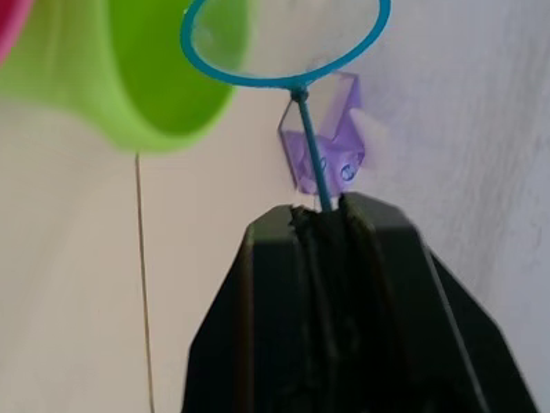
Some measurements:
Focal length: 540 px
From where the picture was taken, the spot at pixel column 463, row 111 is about 72 cm away.
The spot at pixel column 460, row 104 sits 72 cm from the camera.
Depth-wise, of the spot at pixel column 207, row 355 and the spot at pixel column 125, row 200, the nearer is the spot at pixel column 207, row 355.
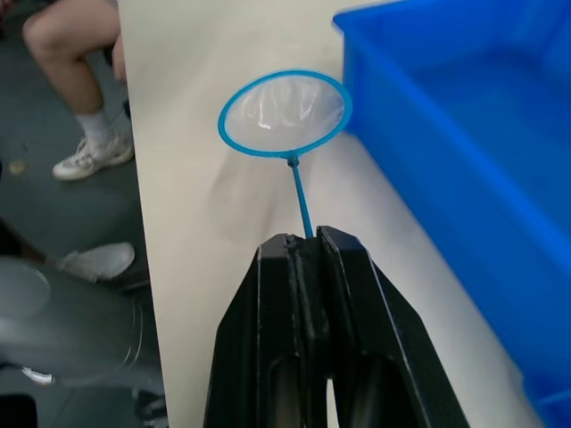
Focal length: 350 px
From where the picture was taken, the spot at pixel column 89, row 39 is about 92 cm away.
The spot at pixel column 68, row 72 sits 98 cm from the camera.
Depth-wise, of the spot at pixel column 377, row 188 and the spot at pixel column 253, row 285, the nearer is the spot at pixel column 253, row 285.
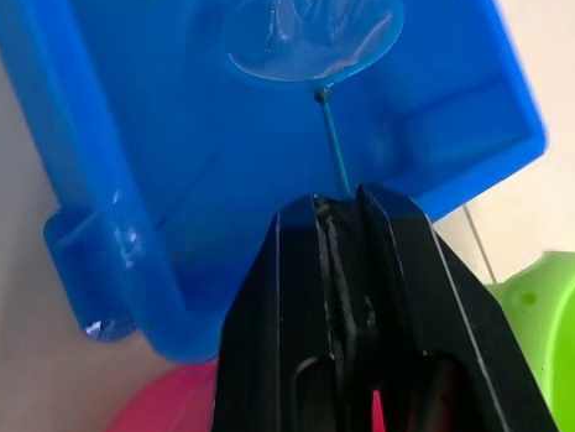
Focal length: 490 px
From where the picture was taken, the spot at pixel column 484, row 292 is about 6 cm away.
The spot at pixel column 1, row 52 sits 17 cm from the camera.
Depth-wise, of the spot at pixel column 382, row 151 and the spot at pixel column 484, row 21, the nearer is the spot at pixel column 484, row 21.
